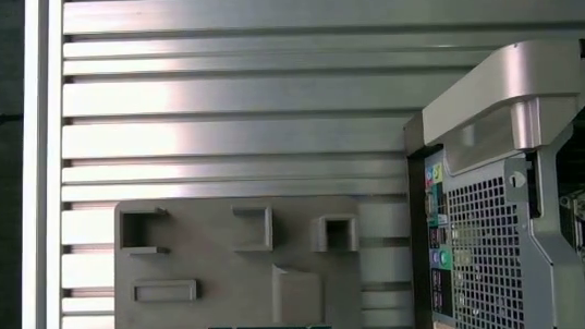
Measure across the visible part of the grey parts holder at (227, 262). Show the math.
Physical size ~ 21.6 cm
Opposite edges: (115, 316), (359, 310)
Size in pixels = sqrt((359 - 115)**2 + (316 - 310)**2) = 244 px
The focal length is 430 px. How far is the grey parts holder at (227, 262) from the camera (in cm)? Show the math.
Distance = focal length * physical size / size in pixels = 430 * 21.6 / 244 = 38.1 cm
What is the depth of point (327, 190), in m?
0.39
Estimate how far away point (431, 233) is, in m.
0.36
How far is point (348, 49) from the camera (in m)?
0.40
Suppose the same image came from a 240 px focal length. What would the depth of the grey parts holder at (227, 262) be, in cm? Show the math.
Distance = focal length * physical size / size in pixels = 240 * 21.6 / 244 = 21.2 cm
